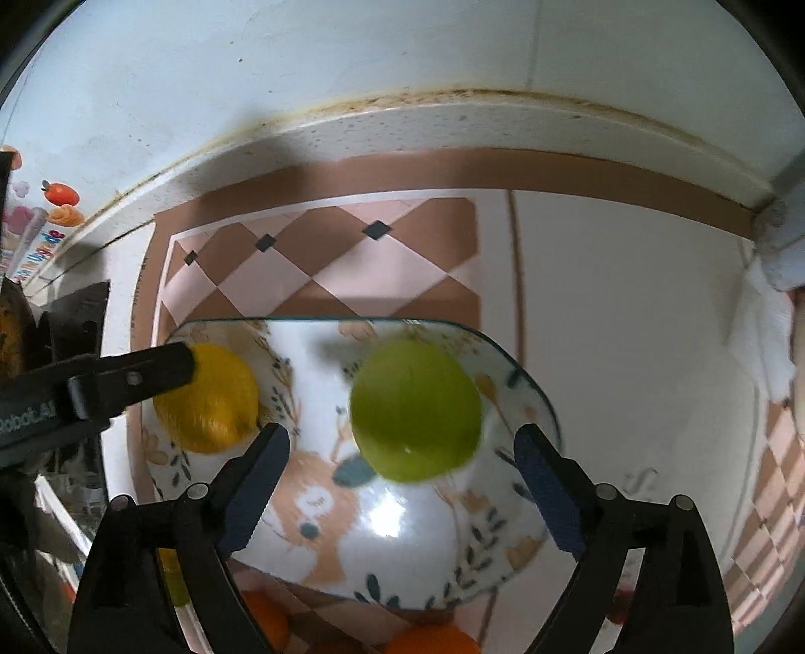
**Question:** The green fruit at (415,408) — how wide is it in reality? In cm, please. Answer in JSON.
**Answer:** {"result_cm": 5.3}

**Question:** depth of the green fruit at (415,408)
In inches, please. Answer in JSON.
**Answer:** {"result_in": 4.4}

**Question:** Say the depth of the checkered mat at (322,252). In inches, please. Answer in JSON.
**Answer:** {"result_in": 7.5}

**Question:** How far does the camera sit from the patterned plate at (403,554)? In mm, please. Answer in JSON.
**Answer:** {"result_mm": 148}

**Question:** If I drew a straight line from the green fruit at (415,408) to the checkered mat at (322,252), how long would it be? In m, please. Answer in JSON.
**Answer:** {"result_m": 0.126}

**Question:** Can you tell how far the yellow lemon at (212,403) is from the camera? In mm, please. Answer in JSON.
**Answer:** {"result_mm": 125}

